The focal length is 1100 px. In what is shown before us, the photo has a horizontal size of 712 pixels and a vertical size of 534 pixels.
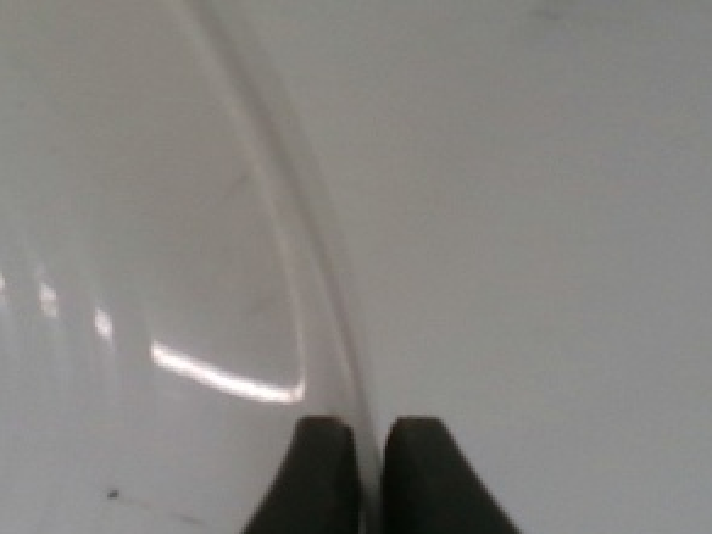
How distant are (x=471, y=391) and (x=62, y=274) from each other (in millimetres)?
102

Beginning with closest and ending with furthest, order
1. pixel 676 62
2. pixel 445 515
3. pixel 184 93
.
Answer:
pixel 445 515, pixel 184 93, pixel 676 62

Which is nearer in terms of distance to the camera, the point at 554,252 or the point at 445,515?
the point at 445,515

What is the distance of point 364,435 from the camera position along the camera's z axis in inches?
8.61

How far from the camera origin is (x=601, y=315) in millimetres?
211

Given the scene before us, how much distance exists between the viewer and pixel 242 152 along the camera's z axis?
205 mm

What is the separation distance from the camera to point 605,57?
0.650 ft

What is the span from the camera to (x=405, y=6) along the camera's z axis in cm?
19.7

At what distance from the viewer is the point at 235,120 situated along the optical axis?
0.20 m

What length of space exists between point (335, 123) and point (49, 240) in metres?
0.08

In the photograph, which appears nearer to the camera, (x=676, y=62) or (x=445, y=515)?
(x=445, y=515)

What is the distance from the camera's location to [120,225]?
13.7 cm

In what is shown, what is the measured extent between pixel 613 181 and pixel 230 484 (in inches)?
3.85

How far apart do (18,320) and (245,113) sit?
0.252 feet

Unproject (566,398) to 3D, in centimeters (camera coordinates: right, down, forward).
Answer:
(4.0, 2.5, 21.6)

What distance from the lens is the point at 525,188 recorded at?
0.674 feet

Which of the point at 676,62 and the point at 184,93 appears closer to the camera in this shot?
the point at 184,93

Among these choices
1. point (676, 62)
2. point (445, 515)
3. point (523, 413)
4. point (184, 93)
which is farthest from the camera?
point (523, 413)

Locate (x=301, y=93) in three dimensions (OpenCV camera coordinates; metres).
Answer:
(-0.010, -0.032, 0.203)

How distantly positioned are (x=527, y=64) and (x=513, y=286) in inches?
1.65

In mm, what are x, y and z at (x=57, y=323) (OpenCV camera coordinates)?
(-38, 7, 140)

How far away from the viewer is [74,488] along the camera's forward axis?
0.15 meters

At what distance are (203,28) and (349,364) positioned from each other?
0.07 m
